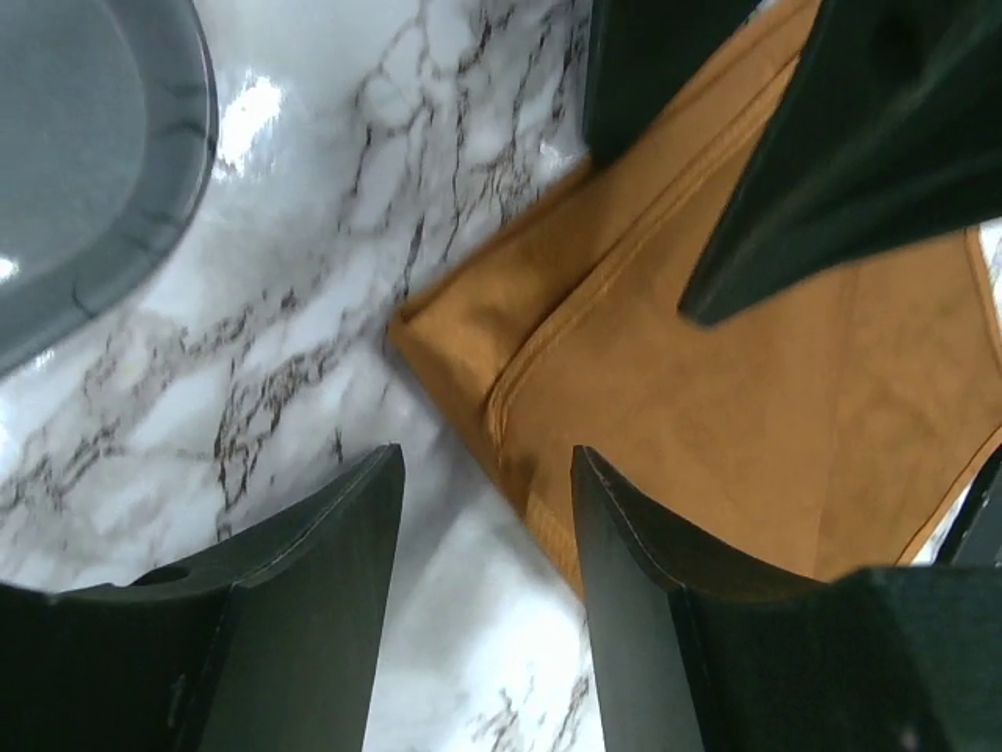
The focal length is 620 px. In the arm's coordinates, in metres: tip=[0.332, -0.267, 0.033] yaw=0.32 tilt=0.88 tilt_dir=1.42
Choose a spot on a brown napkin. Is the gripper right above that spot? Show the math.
Brown napkin: pixel (816, 430)
Going straight down, the gripper lands at: (461, 452)
Error right in the picture ~ 0.151 m
Error up in the picture ~ -0.010 m (measured parallel to the ground, though from here the point appears above the landing spot)
Picture right, in the arm's axes = (cos(yaw), sin(yaw)) = (cos(0.32), sin(0.32)) = (0.949, 0.315)
Picture up, in the arm's axes = (-sin(yaw), cos(yaw)) = (-0.315, 0.949)
Move = error right * picture right + error up * picture up = 0.151 * (0.949, 0.315) + (-0.010) * (-0.315, 0.949) = (0.146, 0.038) m
Goal = tip + move = (0.332, -0.267) + (0.146, 0.038) = (0.478, -0.229) m
Length of the move = sqrt(0.146**2 + 0.038**2) = 0.151 m
Lined up (within 0.02 m)? 0.151 >= 0.02, so no
